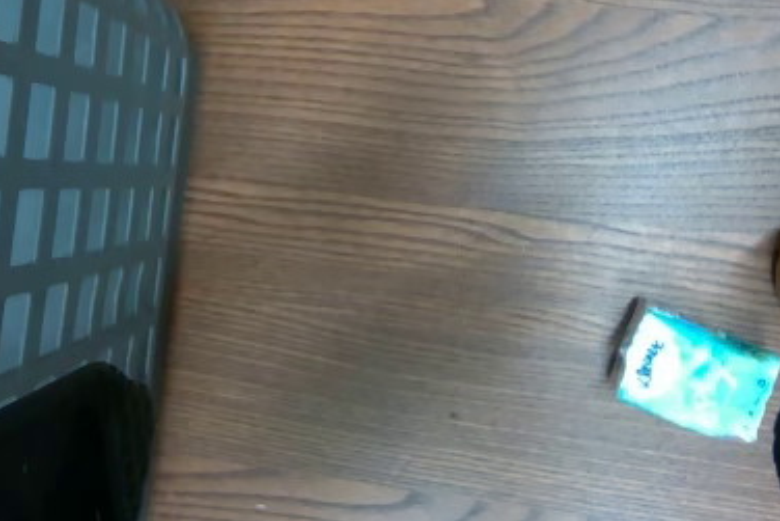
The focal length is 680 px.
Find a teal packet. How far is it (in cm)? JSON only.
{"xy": [691, 374], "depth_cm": 34.3}
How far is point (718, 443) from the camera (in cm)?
36.8
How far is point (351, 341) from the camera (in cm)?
38.6
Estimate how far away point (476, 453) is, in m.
0.379
